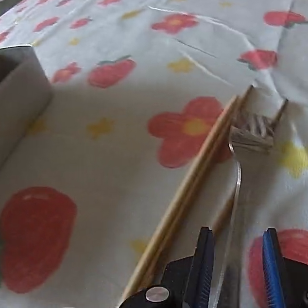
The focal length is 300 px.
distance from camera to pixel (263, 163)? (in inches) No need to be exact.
7 in.
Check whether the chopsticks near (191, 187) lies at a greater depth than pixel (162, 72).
Nope.
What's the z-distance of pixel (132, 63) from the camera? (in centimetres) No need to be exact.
29 cm.
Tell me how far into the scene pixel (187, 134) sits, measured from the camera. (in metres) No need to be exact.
0.21 m.
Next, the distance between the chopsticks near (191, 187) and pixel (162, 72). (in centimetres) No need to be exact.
13 cm.
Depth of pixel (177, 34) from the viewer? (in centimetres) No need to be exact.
31 cm.
